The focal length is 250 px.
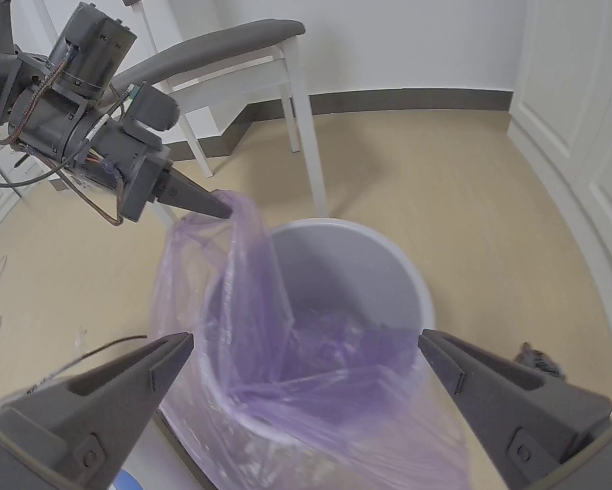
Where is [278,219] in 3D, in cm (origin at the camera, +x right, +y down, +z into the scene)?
(-7.2, -6.7, 64.5)

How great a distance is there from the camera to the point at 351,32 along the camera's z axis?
685mm

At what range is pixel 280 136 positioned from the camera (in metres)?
0.919

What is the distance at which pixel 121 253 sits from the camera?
0.675 meters

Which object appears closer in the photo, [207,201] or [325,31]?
[207,201]

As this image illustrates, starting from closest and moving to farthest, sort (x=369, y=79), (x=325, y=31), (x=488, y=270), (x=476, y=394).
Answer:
(x=476, y=394), (x=488, y=270), (x=325, y=31), (x=369, y=79)

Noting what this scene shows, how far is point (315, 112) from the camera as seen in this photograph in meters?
0.976

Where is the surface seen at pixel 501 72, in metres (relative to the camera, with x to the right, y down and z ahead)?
(0.782, -0.650, 0.663)

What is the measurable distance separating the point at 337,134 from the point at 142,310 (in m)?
0.840

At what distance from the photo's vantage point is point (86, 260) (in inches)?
27.04

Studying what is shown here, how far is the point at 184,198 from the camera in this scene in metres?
0.199

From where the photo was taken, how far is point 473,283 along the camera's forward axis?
44.1 centimetres

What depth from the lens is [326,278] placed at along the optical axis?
35.6 cm

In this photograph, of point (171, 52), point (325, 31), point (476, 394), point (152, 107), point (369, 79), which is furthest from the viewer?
point (369, 79)

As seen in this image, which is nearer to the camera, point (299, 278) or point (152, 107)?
point (152, 107)

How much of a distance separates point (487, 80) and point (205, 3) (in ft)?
3.739

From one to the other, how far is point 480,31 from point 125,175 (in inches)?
44.20

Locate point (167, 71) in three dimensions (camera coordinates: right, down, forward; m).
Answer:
(-0.189, -0.228, 0.254)

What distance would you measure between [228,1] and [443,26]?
80.5 cm

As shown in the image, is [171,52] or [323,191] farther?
[323,191]

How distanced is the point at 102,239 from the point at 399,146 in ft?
3.617

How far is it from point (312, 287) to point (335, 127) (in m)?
0.732

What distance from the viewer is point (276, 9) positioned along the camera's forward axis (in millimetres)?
645
